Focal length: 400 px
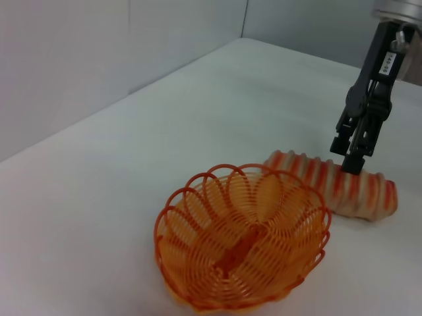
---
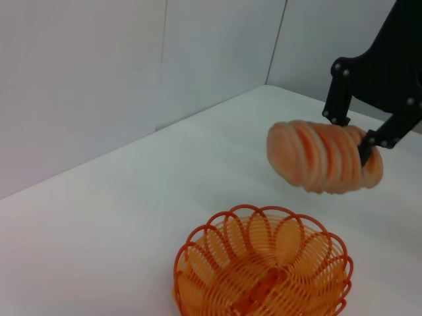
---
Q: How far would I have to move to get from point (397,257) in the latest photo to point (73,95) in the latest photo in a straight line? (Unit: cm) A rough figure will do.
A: 40 cm
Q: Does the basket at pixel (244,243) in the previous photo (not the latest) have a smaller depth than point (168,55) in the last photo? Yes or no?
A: yes
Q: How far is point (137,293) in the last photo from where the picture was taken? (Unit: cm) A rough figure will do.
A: 34 cm
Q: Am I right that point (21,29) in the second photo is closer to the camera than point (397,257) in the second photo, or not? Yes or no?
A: yes
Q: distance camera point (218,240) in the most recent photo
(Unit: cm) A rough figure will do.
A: 36 cm
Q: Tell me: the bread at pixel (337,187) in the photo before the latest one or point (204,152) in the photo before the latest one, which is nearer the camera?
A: the bread at pixel (337,187) in the photo before the latest one
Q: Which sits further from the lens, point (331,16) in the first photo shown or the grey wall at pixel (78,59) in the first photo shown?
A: point (331,16) in the first photo shown
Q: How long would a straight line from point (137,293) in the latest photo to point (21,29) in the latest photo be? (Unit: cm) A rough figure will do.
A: 26 cm
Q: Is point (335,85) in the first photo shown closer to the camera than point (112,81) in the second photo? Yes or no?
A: no
